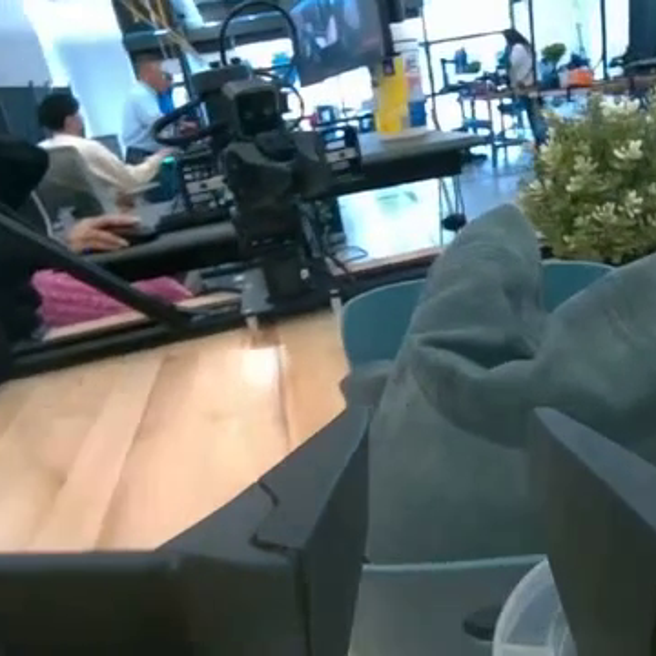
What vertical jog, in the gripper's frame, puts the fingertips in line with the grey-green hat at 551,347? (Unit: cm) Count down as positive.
+3.4
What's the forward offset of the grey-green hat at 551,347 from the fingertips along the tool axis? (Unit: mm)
126
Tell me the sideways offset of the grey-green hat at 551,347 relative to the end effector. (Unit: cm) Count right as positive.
+5.0
